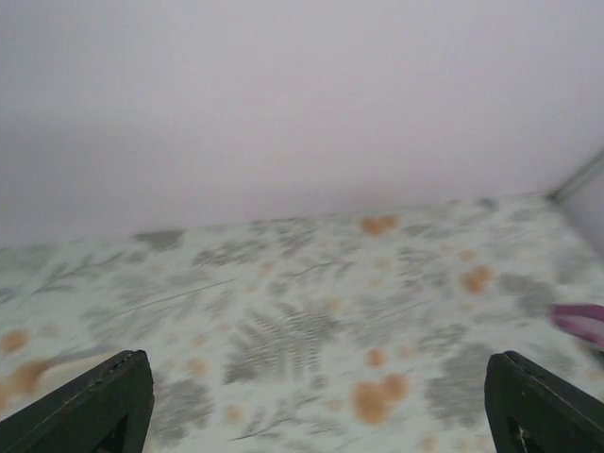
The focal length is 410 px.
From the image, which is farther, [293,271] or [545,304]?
[545,304]

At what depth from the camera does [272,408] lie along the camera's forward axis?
414 millimetres

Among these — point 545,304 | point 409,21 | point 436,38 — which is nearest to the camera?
point 409,21

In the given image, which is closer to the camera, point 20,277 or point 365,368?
point 20,277

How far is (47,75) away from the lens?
0.973 ft

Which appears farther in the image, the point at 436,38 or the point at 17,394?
the point at 436,38

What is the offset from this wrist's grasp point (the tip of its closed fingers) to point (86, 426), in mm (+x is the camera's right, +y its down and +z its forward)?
(-41, 0, -24)

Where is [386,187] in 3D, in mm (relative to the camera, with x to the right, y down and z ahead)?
(128, -59, 614)

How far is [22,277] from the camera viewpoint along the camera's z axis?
408 mm

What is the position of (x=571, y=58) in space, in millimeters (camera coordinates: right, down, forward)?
(351, -218, 516)

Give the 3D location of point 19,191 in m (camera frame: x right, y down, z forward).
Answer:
(-0.256, -0.032, 0.373)

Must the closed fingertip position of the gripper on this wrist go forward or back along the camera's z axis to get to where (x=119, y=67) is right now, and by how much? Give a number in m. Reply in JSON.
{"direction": "forward", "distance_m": 0.216}

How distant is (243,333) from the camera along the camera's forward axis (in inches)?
17.81

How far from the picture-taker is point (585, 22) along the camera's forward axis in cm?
46.7

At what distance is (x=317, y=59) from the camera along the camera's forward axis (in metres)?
0.37

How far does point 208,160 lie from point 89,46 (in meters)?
0.16

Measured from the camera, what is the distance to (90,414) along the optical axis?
0.235 feet

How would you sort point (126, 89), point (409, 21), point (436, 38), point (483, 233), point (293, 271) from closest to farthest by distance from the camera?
point (126, 89) < point (409, 21) < point (436, 38) < point (293, 271) < point (483, 233)

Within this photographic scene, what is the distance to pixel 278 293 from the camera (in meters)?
0.50

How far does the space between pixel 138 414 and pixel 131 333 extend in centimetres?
35.5

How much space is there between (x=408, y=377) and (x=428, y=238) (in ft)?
0.81

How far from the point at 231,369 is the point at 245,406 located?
0.04 metres

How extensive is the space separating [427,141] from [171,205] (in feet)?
1.12

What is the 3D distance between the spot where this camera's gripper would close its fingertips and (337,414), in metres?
0.38

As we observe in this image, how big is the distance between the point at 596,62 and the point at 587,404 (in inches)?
25.70

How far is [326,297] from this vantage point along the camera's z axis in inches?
20.45

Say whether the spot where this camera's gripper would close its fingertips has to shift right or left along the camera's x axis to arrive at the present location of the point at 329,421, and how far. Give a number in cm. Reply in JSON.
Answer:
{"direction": "right", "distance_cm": 2.5}
